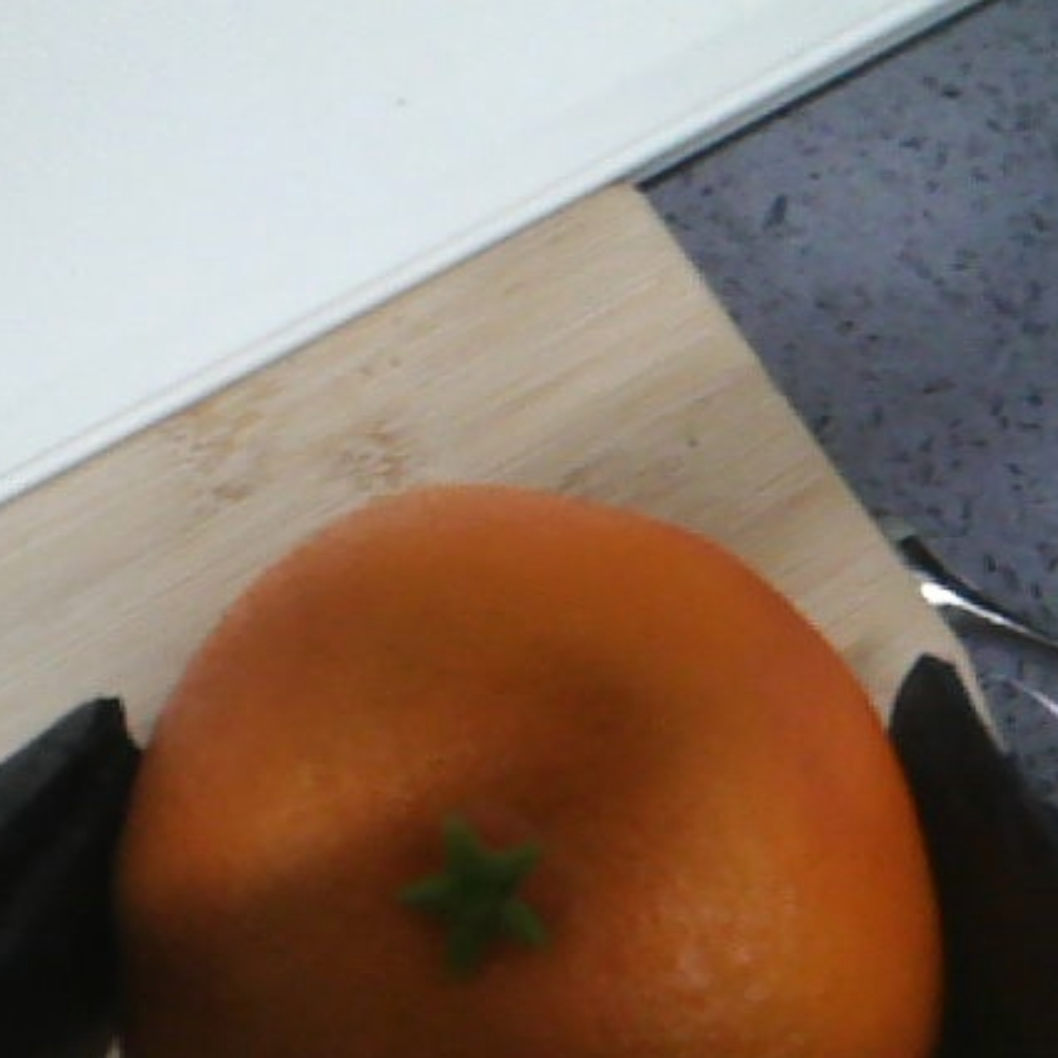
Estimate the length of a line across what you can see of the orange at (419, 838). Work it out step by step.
Actual size: about 6.3 cm
Edge pixels: (125, 838), (919, 838)
Size in the image = 919 - 125 = 794 px
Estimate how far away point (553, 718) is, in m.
0.09
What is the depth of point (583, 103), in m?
0.19
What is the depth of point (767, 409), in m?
0.16
